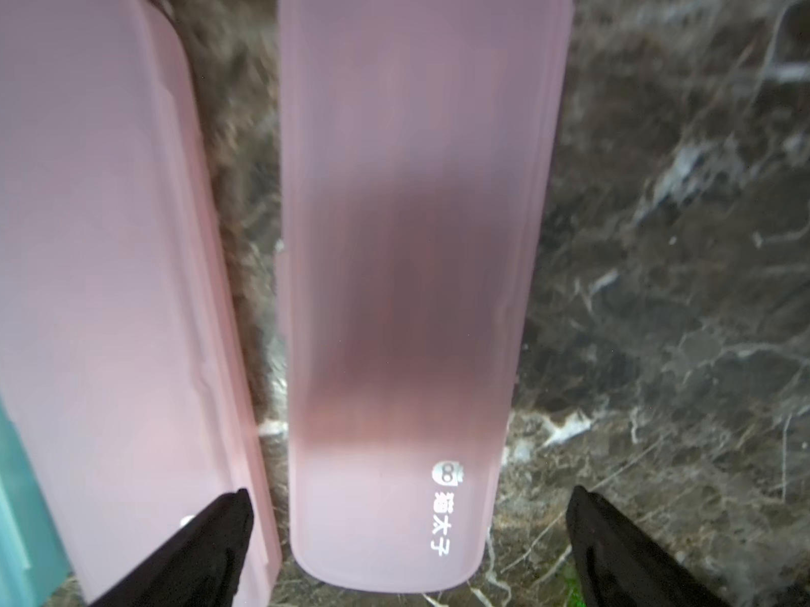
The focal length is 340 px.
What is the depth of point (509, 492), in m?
0.14
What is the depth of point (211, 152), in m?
0.11
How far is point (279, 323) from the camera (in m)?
0.13
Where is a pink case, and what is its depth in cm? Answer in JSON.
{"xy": [421, 89], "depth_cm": 10.6}
